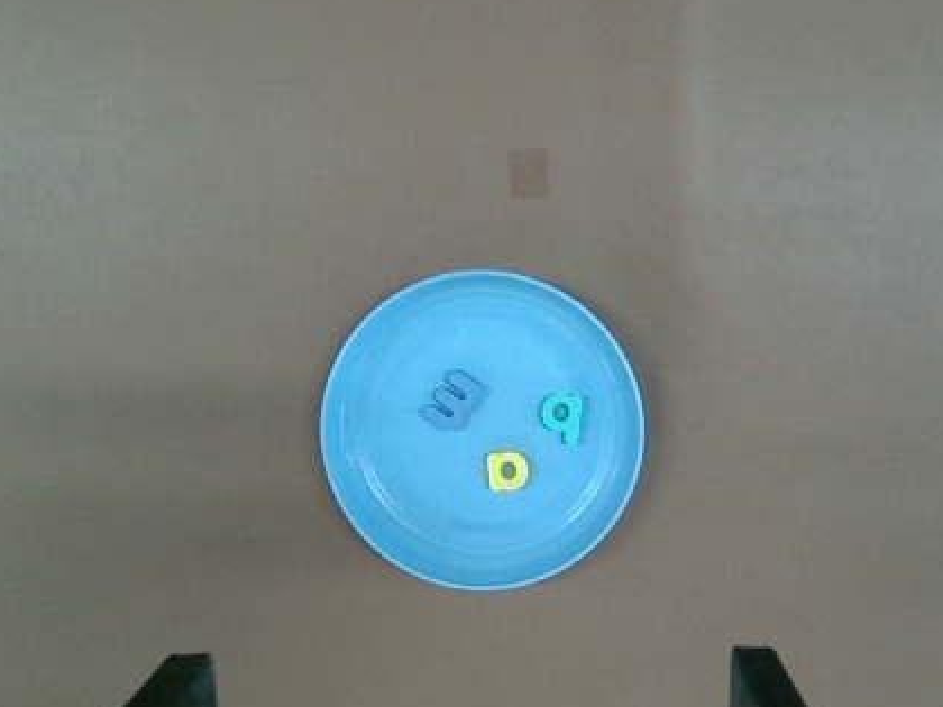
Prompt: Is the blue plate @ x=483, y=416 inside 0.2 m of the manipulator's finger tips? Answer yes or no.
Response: No.

